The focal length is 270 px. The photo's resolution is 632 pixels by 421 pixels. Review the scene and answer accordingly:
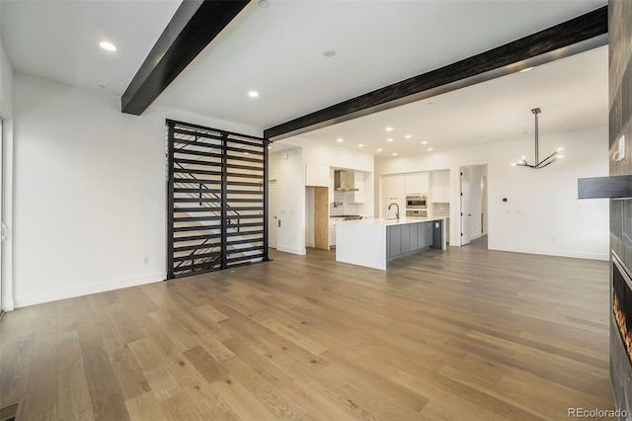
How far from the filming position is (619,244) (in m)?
1.55

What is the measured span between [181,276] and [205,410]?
141 inches

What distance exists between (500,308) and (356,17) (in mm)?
3628

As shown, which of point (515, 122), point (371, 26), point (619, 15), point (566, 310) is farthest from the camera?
point (515, 122)

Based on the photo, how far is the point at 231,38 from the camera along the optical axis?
8.98ft

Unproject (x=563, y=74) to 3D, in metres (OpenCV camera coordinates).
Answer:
(3.28, -1.80, 3.52)

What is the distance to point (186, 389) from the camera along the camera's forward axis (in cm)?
188

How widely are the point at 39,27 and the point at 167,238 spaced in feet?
10.3

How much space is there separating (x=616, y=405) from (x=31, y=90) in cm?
662

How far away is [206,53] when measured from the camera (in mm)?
3029

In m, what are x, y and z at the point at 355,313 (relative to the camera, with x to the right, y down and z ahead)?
(0.47, 1.23, 3.17)

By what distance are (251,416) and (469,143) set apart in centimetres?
826

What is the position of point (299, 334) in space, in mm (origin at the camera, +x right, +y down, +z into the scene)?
(-164, 1246, 2666)

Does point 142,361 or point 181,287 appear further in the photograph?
point 181,287

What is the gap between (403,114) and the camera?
5.06 meters

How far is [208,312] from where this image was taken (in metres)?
3.22

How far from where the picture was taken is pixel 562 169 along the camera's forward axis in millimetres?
6488

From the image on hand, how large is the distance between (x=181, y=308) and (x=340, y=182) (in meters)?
5.94

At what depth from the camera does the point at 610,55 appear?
1869 mm

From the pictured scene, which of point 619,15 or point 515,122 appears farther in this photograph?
point 515,122

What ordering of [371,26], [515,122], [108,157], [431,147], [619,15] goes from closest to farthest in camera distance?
[619,15] → [371,26] → [108,157] → [515,122] → [431,147]

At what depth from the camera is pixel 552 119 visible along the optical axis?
5410mm

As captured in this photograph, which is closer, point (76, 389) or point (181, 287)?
point (76, 389)
